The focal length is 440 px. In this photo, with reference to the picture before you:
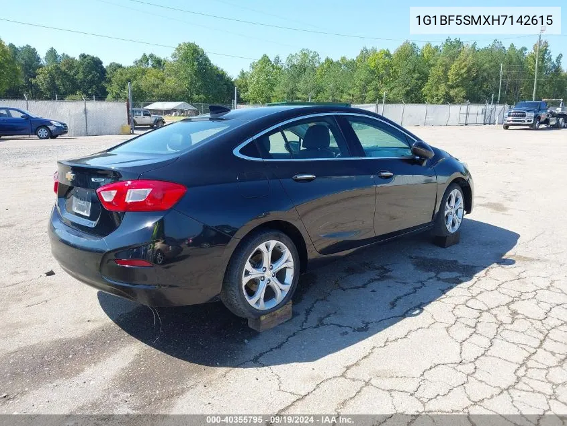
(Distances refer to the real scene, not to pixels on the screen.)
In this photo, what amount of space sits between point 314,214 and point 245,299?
878mm

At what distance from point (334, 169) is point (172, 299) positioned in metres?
1.71

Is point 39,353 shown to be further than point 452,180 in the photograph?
No

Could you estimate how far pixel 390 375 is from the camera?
8.96ft

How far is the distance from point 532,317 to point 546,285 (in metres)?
0.85

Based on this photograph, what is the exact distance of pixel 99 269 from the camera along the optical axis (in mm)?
2841

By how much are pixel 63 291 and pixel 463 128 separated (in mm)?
40655

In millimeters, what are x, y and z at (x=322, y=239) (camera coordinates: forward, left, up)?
(3612, -317, -215)

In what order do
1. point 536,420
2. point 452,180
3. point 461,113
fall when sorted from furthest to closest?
point 461,113
point 452,180
point 536,420

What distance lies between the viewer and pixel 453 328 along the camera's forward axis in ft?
10.8

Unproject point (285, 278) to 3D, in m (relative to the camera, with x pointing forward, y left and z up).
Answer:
(3.40, -0.01, -0.51)

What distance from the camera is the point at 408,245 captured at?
5.29 meters

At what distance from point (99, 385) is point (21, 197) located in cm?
612

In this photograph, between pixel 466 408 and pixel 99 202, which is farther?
pixel 99 202

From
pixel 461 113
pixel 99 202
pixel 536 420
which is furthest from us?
pixel 461 113

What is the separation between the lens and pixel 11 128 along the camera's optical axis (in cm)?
2002

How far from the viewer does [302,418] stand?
2.36m

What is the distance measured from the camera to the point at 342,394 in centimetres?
256

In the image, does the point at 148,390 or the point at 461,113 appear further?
the point at 461,113

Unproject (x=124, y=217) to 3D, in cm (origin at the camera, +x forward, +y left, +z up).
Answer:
(276, 100, -3)

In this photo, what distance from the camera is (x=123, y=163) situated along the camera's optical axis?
2.93 metres

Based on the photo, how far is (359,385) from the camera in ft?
8.65

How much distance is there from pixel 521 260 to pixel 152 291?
13.1 feet
